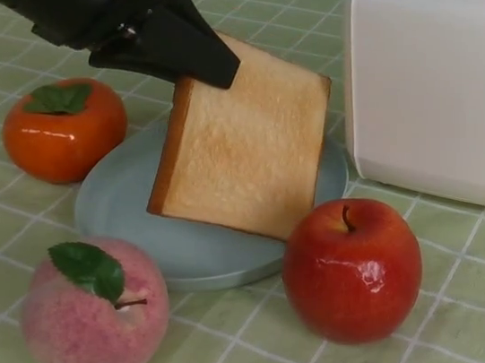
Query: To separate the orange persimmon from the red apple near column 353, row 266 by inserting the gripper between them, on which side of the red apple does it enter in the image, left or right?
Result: left
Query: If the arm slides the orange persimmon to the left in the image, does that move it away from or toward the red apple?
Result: away from
